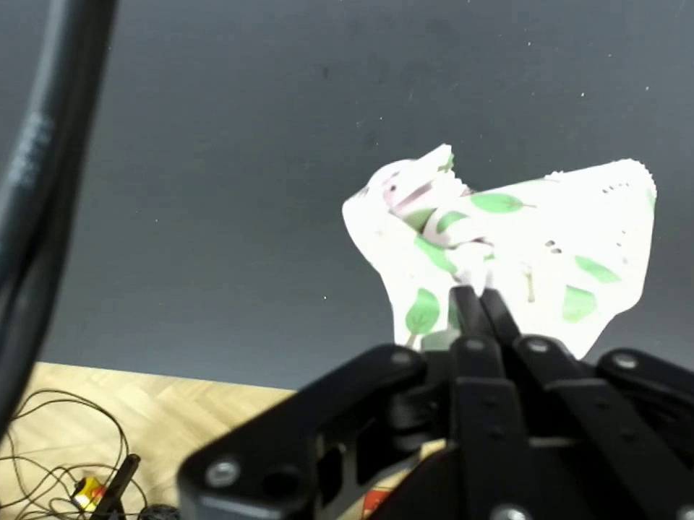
depth at the surface at (205,79): 0.42 metres
distance from the surface at (366,365) to the surface at (414,76): 0.33 metres
the surface at (530,271) / the surface at (474,474) distance: 0.11 metres
more distant: the surface at (474,474) or the surface at (530,271): The surface at (530,271)
true distance the surface at (205,79) to the surface at (75,269): 0.24 metres
depth of the surface at (75,269): 0.53 metres
